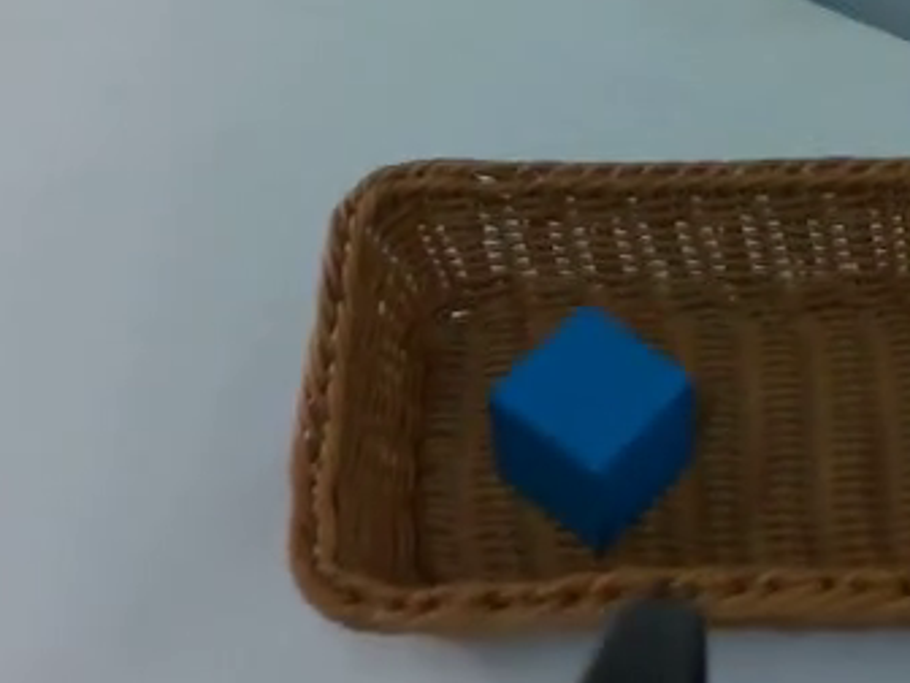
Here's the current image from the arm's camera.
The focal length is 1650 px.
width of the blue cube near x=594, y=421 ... 72 mm
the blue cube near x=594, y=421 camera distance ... 534 mm
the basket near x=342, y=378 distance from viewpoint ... 557 mm
